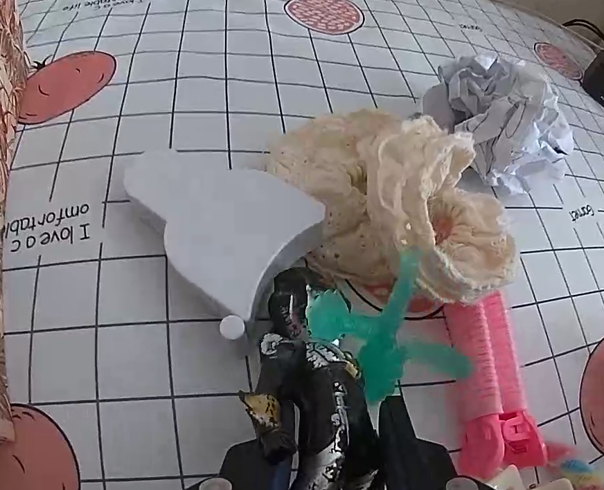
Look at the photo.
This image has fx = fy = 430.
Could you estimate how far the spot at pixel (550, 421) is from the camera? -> 16.1 cm
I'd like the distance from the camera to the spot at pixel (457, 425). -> 15.4 cm
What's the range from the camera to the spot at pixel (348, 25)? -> 29.5 cm
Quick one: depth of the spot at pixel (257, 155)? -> 20.8 cm
